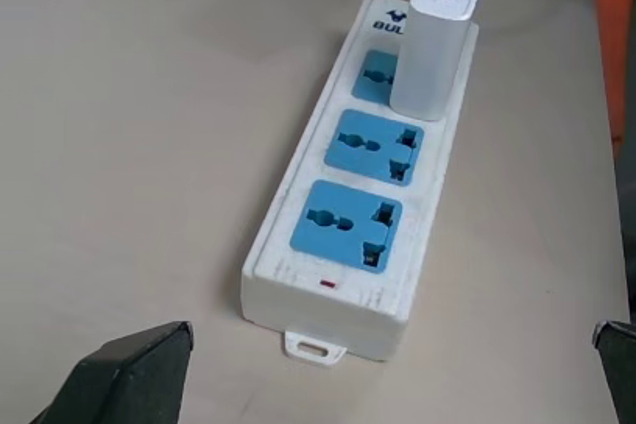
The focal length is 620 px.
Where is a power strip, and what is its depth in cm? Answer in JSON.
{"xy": [335, 259], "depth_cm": 20.1}
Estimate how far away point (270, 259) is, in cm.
19.9
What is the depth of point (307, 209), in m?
0.210
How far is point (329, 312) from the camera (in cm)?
20.1
